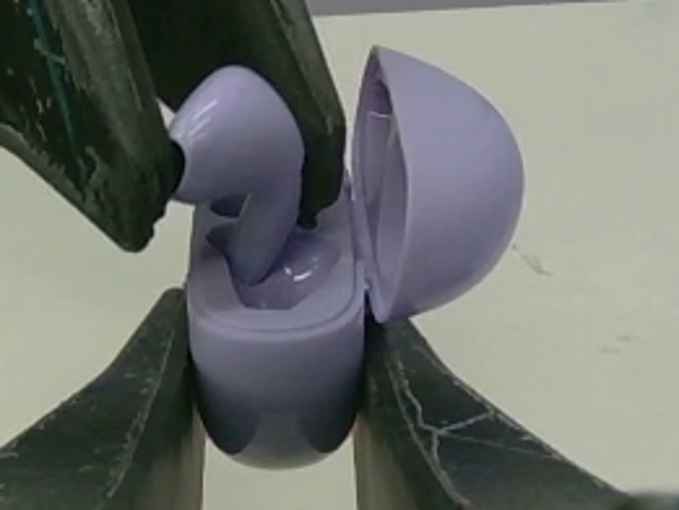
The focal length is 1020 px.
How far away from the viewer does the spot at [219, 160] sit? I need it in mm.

The distance between the lens and the spot at [219, 160] is 106 mm.

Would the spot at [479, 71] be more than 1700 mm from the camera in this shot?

No

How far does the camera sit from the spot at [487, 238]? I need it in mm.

The spot at [487, 238] lies at roughly 114 mm from the camera.

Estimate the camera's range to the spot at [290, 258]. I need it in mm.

The spot at [290, 258] appears at a camera distance of 122 mm.

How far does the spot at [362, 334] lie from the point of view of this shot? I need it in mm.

The range from the camera to the spot at [362, 334] is 120 mm.

